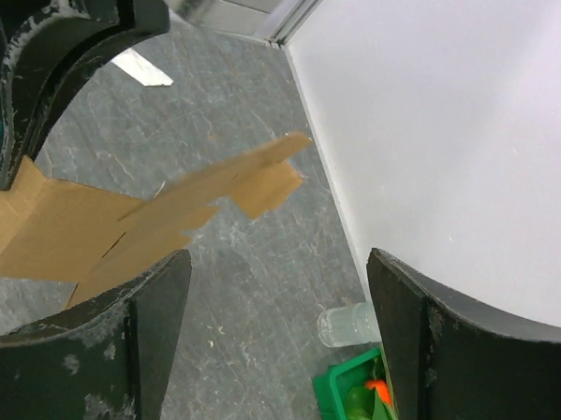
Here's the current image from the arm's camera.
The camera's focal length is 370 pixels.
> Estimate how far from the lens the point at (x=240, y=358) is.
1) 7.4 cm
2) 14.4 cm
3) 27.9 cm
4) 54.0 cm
4)
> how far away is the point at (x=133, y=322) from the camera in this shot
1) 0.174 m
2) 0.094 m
2)
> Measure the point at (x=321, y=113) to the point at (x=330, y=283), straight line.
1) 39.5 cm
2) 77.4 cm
1)
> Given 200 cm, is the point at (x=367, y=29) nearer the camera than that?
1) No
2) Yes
2)
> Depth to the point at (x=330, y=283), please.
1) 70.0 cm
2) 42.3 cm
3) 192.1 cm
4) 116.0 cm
1)
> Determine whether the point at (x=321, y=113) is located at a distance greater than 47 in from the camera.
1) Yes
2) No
2)
